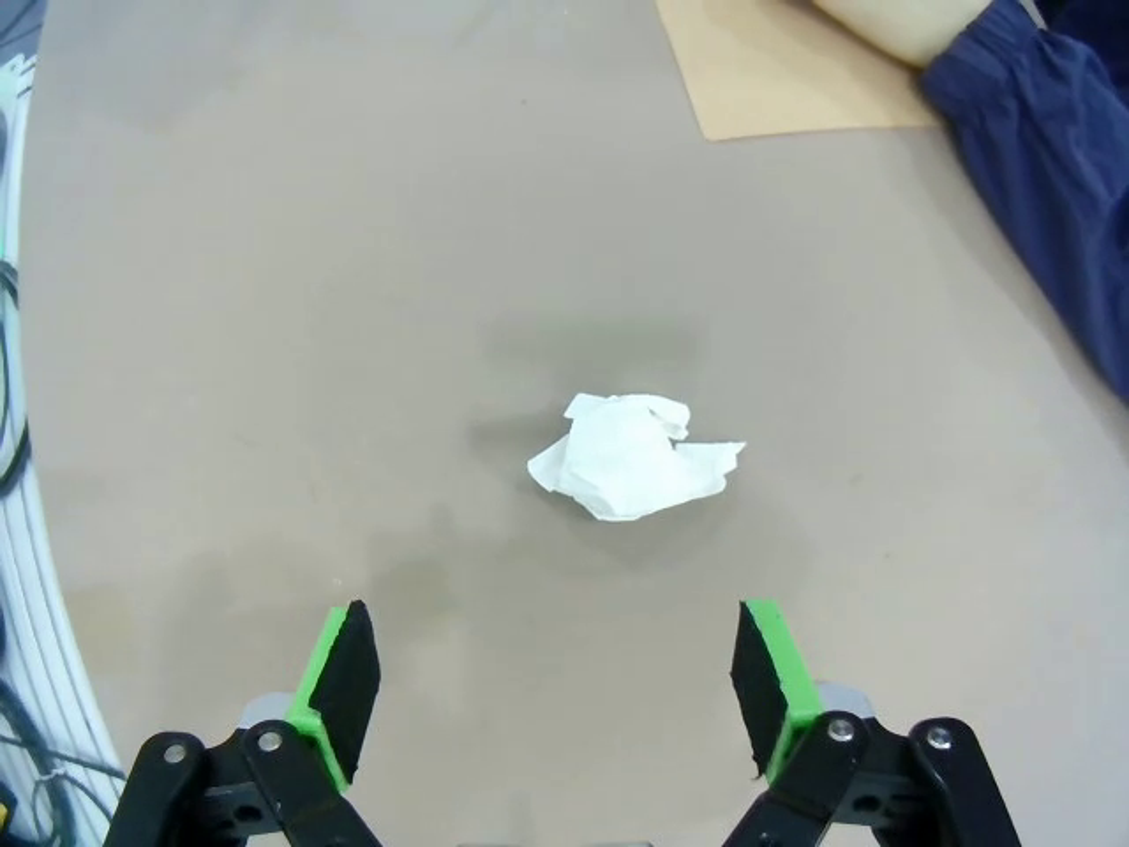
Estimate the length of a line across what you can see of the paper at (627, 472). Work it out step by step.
Actual span ≈ 4.9 cm
Edges: (601, 520), (669, 398)
Span in the image = √((669 − 601)² + (520 − 398)²) = 140 px
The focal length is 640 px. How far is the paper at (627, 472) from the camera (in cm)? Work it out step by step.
Distance = focal length × actual span ÷ span in the image = 640 × 4.9 ÷ 140 = 22.4 cm
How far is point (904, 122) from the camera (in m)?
0.240
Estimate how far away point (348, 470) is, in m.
0.240
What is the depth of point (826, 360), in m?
0.240
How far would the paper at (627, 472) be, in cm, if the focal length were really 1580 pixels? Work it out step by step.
Distance = focal length × actual span ÷ span in the image = 1580 × 4.9 ÷ 140 = 55.3 cm
